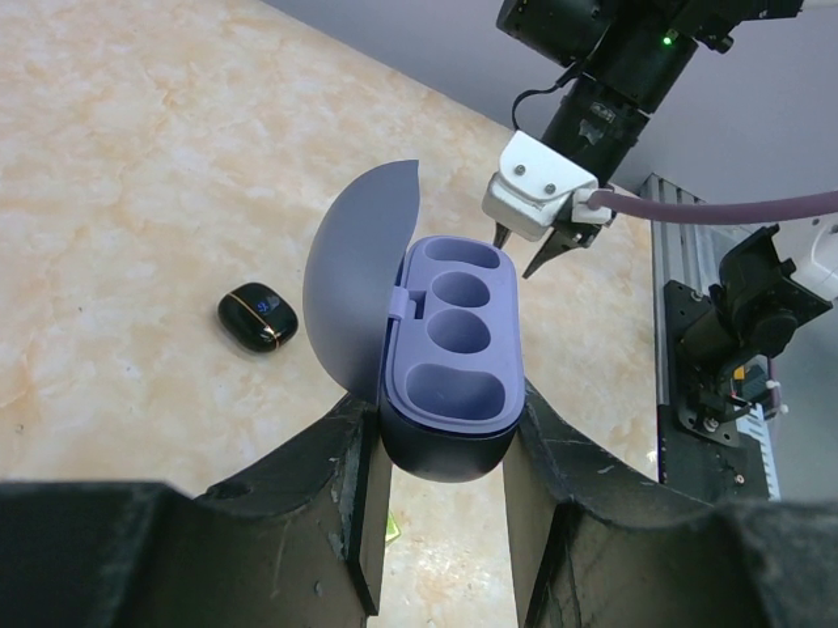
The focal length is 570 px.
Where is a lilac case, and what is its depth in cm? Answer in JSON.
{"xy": [410, 319], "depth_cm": 11.6}
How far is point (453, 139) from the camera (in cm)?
66.0
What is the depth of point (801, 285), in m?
0.46
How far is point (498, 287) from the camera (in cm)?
12.9
